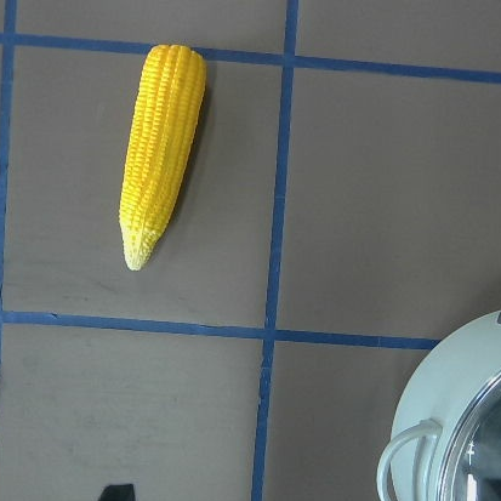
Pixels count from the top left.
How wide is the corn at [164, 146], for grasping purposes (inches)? Roughly 2.0 in
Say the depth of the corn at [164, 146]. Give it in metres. Roughly 0.446 m
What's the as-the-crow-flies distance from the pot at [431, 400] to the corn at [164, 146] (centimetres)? Roughly 28.3 cm
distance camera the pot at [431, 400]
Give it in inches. Roughly 16.2 in
